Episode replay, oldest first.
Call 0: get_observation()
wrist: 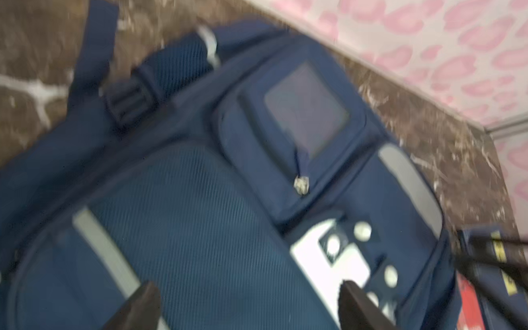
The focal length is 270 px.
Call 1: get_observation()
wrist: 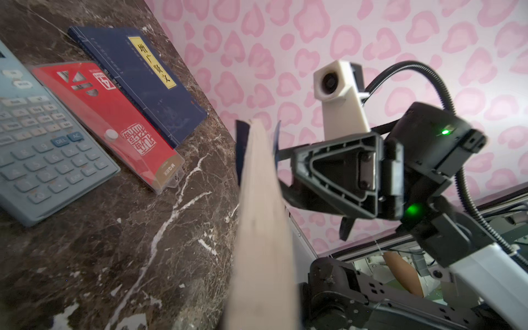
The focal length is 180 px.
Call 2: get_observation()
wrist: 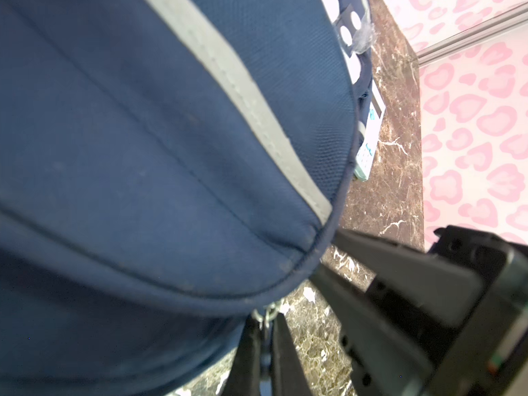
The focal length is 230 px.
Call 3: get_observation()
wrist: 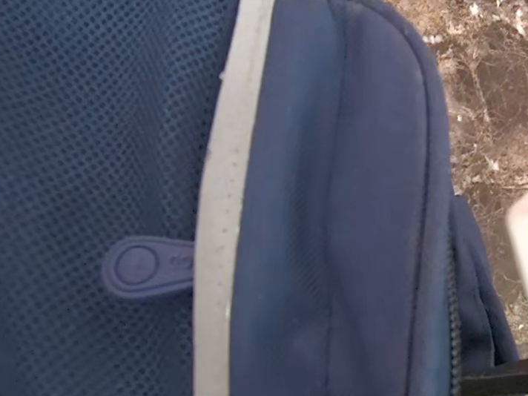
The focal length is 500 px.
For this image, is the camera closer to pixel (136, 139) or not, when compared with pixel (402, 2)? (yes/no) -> Yes.
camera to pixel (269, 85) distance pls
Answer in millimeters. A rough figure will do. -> 131 mm.
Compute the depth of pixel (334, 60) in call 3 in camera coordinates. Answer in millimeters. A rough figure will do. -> 132 mm.
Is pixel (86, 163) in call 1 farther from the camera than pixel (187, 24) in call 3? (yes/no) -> Yes.
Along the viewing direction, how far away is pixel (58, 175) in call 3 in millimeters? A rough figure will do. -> 132 mm.
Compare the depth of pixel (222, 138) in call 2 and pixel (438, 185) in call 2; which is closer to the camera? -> Pixel (222, 138) in call 2.
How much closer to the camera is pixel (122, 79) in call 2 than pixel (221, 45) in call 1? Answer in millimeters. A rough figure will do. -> 451 mm.
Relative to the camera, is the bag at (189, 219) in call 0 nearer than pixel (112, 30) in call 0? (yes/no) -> Yes.
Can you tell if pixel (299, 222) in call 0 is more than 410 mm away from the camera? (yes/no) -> No.
